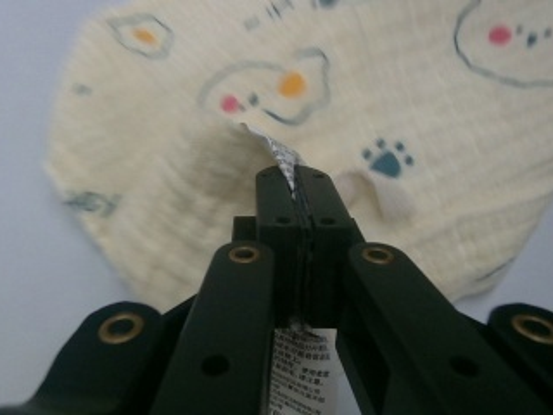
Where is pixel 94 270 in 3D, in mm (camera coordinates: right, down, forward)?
(-68, 23, 137)

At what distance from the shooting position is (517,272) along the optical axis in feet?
0.449

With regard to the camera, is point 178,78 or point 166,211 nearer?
point 166,211

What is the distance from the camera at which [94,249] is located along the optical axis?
0.456 feet

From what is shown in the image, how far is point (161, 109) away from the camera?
0.159 m

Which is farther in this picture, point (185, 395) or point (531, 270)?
point (531, 270)

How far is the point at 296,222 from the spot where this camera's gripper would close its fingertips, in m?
0.025

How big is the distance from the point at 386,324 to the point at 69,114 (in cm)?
15.4

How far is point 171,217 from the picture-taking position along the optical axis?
0.417 ft

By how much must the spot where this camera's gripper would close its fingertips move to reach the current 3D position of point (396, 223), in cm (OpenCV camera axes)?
(3.3, 0.3, 1.1)

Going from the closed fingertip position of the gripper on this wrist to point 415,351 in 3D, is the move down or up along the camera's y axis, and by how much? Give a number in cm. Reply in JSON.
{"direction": "down", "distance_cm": 1.8}

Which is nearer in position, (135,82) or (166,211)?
(166,211)

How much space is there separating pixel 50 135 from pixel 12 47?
0.238ft

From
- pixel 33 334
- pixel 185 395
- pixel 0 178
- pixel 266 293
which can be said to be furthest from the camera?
pixel 0 178

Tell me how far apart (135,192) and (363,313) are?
3.89 inches

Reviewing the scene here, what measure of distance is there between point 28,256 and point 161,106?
8.0cm

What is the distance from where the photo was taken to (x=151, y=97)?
161mm

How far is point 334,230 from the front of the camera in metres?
0.084

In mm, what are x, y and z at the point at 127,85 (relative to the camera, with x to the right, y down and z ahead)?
(-66, -54, 163)

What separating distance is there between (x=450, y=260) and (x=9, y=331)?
0.494 feet

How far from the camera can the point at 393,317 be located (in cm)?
6.0

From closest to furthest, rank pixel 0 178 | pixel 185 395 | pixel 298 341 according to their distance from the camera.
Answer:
1. pixel 185 395
2. pixel 298 341
3. pixel 0 178

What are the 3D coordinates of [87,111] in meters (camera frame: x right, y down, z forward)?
(-0.081, -0.041, 0.157)

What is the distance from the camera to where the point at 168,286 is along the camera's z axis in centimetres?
11.9

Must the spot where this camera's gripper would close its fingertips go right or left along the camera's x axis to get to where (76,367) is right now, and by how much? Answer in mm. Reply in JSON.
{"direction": "left", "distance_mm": 35}

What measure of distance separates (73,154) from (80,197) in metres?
0.020

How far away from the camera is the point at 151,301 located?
117mm
